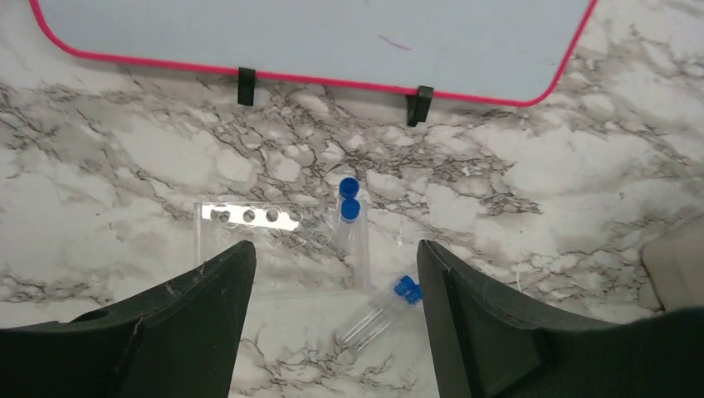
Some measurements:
[INFO] depth difference (point (x=596, y=149) farther than point (x=203, y=186)): 85 mm
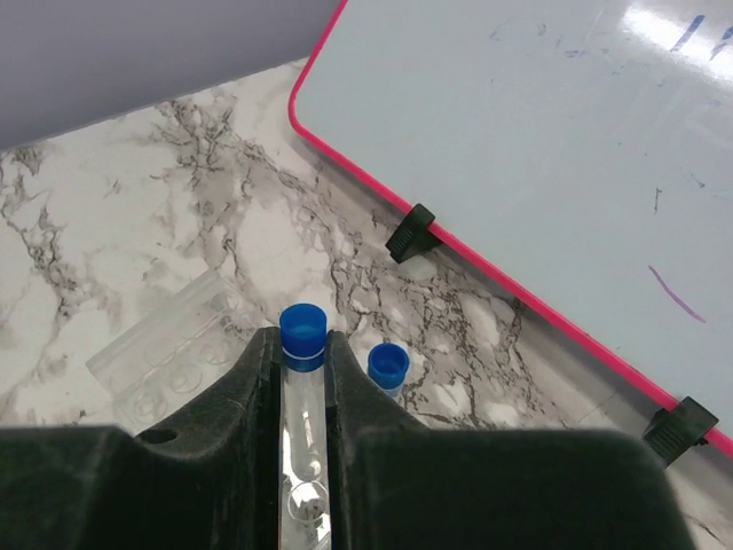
[INFO] depth difference (point (x=349, y=180) farther than point (x=262, y=303)): 67 mm
